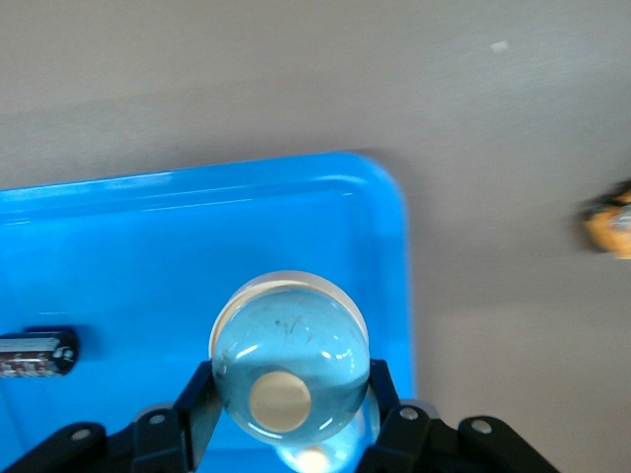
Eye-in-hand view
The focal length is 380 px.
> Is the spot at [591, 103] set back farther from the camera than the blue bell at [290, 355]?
Yep.
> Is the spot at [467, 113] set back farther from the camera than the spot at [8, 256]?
Nope.
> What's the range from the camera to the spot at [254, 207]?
23.9 centimeters.
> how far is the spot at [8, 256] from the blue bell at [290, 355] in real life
24.5 centimeters.
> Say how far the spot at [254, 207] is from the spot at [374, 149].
8.1 centimeters.
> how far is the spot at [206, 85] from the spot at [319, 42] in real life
7.0 centimeters.
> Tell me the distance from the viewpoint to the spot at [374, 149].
22.5 centimeters.
